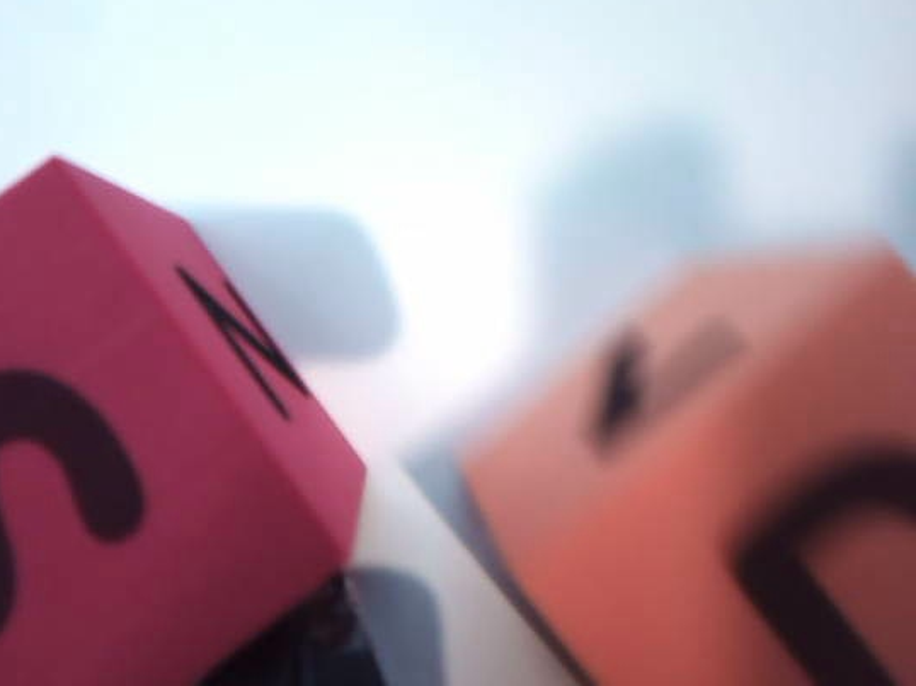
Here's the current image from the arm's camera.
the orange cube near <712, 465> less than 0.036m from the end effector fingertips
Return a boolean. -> False
